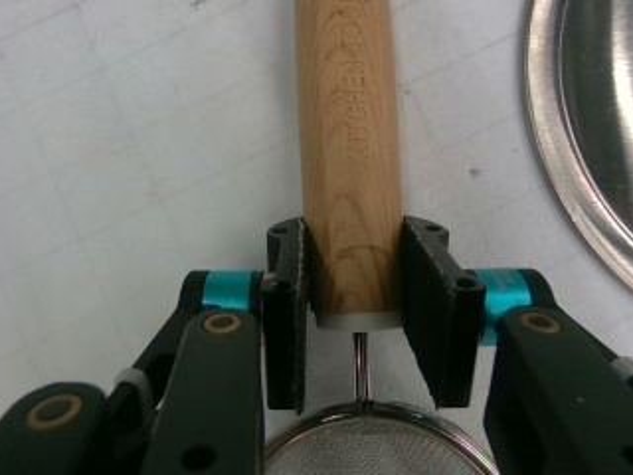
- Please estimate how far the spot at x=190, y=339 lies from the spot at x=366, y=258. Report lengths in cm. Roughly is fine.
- 4 centimeters
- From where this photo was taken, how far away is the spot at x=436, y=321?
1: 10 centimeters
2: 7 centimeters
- 2
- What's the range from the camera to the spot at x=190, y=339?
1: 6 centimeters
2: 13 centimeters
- 1
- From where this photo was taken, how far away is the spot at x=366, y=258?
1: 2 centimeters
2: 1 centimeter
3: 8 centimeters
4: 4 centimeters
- 3
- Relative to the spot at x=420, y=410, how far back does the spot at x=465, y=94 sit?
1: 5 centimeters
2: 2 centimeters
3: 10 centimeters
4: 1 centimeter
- 2
